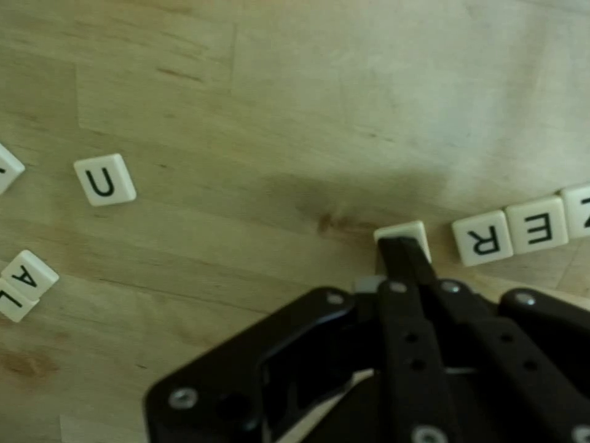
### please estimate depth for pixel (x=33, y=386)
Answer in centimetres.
24.3cm

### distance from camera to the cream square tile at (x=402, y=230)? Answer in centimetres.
16.9cm

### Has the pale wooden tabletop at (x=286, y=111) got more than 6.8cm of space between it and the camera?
yes

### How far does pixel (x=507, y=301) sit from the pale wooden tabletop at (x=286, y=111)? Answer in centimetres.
9.3cm

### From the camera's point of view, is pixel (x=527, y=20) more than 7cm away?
yes

